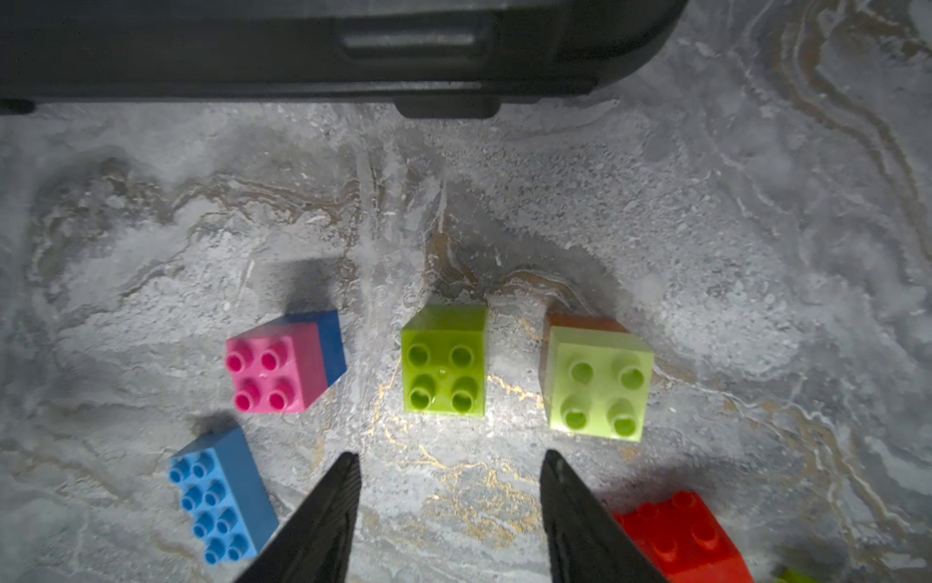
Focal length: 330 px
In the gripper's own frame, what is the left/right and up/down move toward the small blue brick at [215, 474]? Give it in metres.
Left 0.129 m, down 0.076 m.
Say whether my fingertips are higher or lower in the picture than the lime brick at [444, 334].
Lower.
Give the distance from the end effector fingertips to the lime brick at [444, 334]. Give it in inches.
1.7 in.
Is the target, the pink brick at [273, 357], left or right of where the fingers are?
Left.
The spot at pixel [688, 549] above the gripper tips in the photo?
No.
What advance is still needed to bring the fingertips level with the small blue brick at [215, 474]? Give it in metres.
0.051 m.
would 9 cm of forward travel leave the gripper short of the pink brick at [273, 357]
No.
